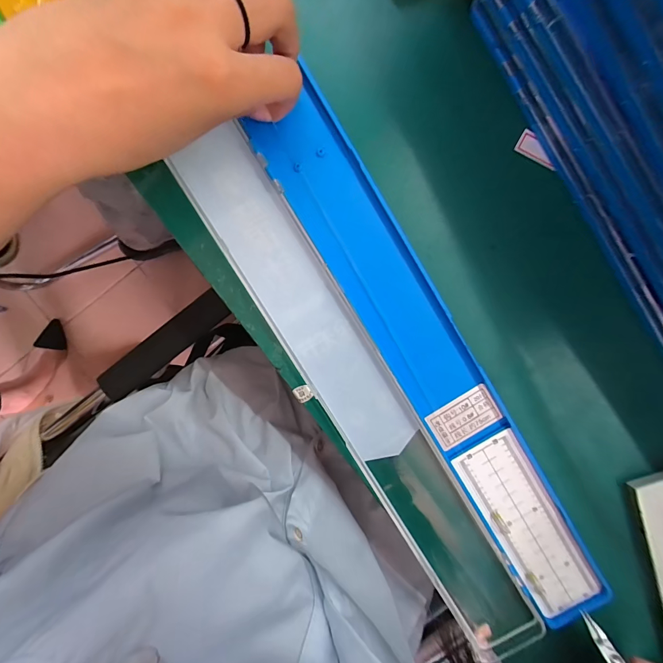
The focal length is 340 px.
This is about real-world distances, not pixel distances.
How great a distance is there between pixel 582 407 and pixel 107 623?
0.981 ft

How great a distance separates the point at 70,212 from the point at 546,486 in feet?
3.538

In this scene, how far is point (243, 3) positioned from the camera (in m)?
0.158

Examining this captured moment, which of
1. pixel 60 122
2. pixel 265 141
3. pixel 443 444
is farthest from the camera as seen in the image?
pixel 443 444

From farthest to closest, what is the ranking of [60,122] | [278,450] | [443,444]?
[278,450] → [443,444] → [60,122]

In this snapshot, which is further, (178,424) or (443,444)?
(178,424)

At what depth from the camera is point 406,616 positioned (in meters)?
0.317

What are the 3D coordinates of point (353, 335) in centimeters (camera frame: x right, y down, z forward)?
(1.5, 0.3, 24.3)

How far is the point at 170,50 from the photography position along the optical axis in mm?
147

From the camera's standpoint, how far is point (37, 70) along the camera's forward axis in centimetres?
13.5

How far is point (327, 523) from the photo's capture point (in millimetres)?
312

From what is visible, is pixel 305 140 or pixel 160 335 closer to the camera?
pixel 305 140

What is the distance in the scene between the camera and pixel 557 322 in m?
0.250

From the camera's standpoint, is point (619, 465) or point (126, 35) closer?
point (126, 35)

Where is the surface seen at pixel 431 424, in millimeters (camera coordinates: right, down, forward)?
(73, 68, 251)

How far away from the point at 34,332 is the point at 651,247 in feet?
4.172

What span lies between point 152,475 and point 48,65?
285 millimetres

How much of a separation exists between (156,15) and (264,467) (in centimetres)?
32.1

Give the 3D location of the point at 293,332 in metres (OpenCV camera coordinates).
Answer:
(-0.027, 0.001, 0.243)

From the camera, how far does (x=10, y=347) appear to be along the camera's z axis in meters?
0.949

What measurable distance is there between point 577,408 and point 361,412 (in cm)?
15.7

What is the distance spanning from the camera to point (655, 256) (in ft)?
0.687

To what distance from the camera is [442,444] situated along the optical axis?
249 millimetres
